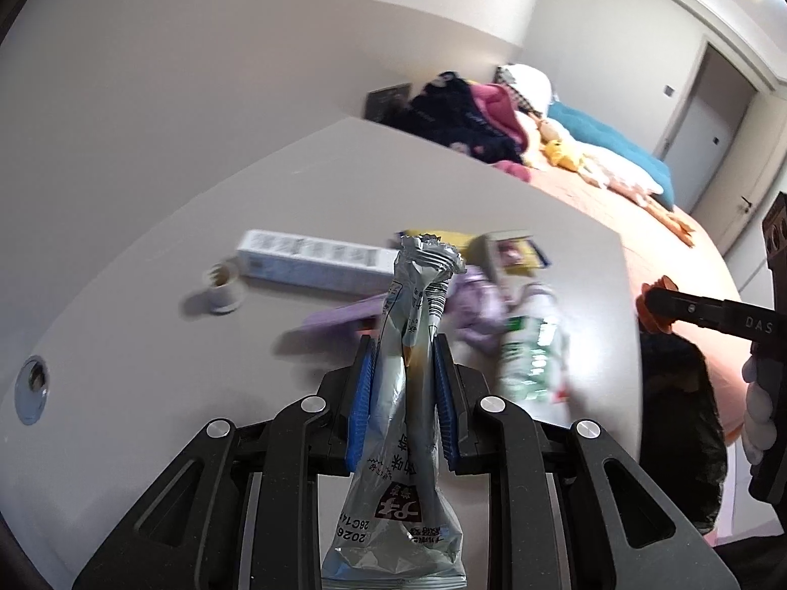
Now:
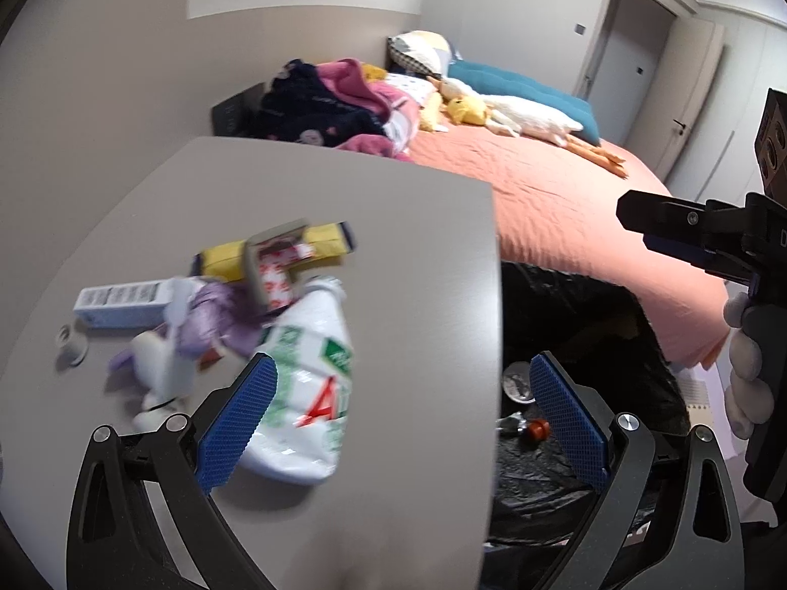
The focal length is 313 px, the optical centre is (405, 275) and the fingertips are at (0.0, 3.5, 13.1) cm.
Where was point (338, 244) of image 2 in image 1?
[533, 258]
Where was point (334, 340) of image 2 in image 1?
[564, 338]
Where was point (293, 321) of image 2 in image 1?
[541, 315]
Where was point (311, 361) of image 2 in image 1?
[558, 351]
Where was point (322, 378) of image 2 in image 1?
[559, 367]
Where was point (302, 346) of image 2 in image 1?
[554, 338]
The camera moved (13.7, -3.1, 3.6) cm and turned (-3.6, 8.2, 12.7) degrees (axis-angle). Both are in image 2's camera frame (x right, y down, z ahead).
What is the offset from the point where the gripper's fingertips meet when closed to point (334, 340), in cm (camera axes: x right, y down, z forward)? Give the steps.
In image 1: (564, 338)
Lens distortion: too large to triangulate
Depth by eye ≈ 18.6 cm
Right of the camera ≈ -4.4 cm
Down from the camera ≈ 4.0 cm
From the fingertips = (right, down, depth) − fingertips = (-4.4, 4.0, 18.6) − (0.0, 3.5, 13.1) = (-4.4, 0.5, 5.5) cm
Between the fingers? no
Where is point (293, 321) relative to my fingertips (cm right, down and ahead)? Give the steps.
In image 1: (541, 315)
Lens distortion: too large to triangulate
Depth by eye ≈ 18.0 cm
Right of the camera ≈ -6.8 cm
Down from the camera ≈ 2.8 cm
From the fingertips = (right, down, depth) − fingertips = (-6.8, 2.8, 18.0) − (0.0, 3.5, 13.1) = (-6.8, -0.7, 4.9) cm
Between the fingers? no
